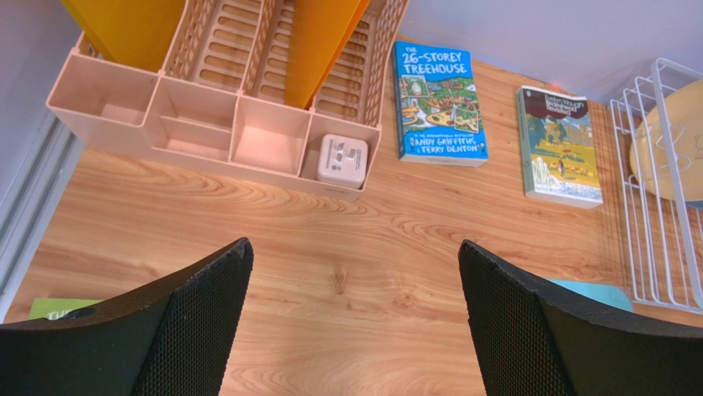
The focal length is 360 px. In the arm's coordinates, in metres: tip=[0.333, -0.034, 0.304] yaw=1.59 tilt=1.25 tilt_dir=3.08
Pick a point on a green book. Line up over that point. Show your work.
Green book: pixel (50, 308)
Where the gripper would land: (290, 303)
Gap right in the image ≈ -0.233 m
Gap up in the image ≈ -0.015 m
Image right, in the arm's axes = (cos(yaw), sin(yaw)) = (cos(1.59), sin(1.59)) = (-0.019, 1.000)
Image up, in the arm's axes = (-sin(yaw), cos(yaw)) = (-1.000, -0.019)
Move = gap right * image right + gap up * image up = -0.233 * (-0.019, 1.000) + (-0.015) * (-1.000, -0.019) = (0.019, -0.233) m
New position = tip + move = (0.333, -0.034) + (0.019, -0.233) = (0.352, -0.267) m
Length of the move = sqrt(0.019^2 + (-0.233)^2) = 0.234 m
Already lined up (within 0.02 m)? 0.234 >= 0.02, so no
